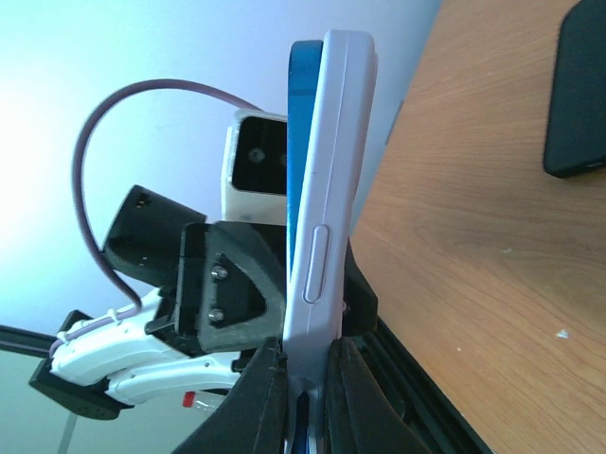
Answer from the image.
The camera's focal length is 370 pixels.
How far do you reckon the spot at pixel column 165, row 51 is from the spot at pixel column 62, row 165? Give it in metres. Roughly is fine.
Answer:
0.26 m
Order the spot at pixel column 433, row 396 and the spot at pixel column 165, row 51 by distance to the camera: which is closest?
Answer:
the spot at pixel column 433, row 396
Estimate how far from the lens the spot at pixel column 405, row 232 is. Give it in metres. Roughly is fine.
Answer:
0.47 m
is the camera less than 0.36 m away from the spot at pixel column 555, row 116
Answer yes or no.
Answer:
yes
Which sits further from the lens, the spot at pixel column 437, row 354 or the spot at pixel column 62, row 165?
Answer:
the spot at pixel column 62, row 165
